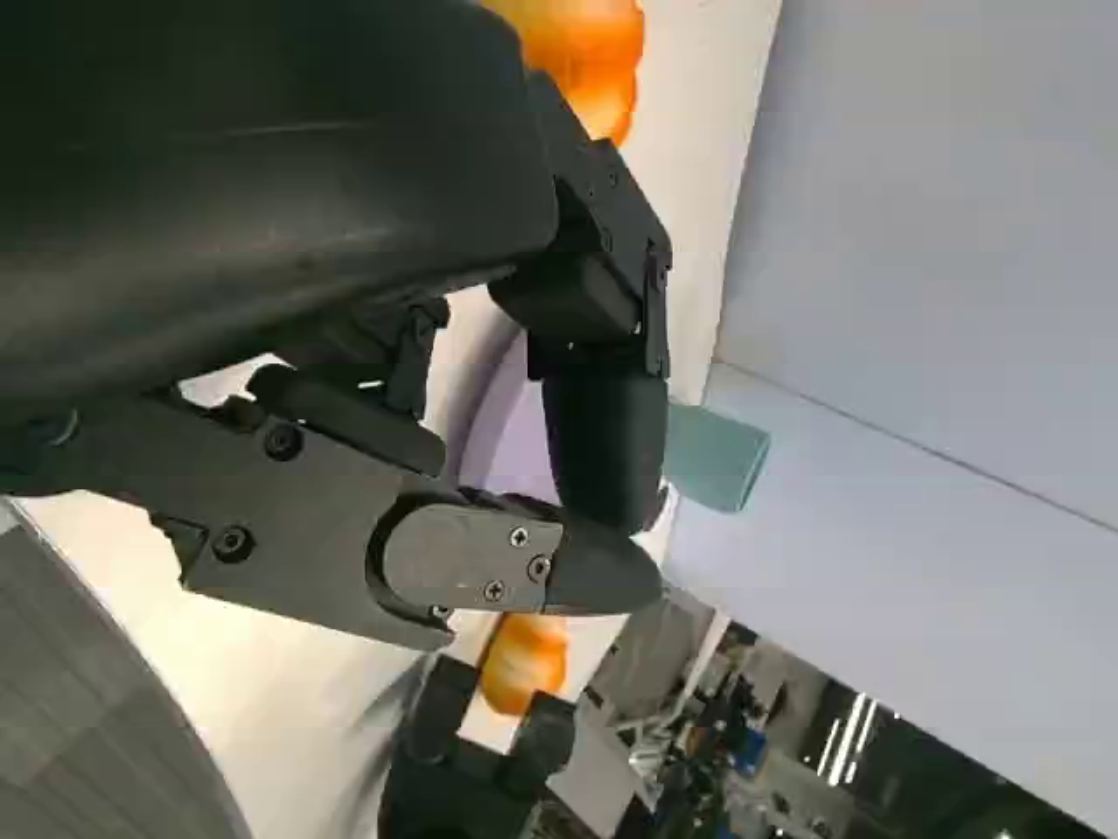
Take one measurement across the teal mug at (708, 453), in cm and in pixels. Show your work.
Physical size ≈ 7.9 cm
Edges: (691, 501), (723, 416)
Size in pixels = √((723 − 691)² + (501 − 416)²) = 91 px
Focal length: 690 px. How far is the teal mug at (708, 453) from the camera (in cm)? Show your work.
Distance = focal length × physical size / size in pixels = 690 × 7.9 / 91 = 59.9 cm
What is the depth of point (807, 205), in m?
0.562
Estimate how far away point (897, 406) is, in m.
0.607
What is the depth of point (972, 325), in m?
0.531
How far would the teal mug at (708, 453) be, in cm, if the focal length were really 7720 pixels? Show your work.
Distance = focal length × physical size / size in pixels = 7720 × 7.9 / 91 = 670.2 cm
